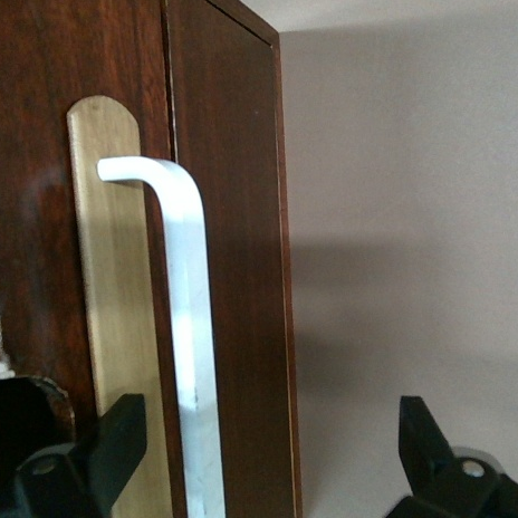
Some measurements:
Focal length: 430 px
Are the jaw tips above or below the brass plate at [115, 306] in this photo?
In the photo, the jaw tips are below the brass plate at [115, 306].

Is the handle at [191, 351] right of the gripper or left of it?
The answer is left.

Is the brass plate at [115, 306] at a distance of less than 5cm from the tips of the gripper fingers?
no

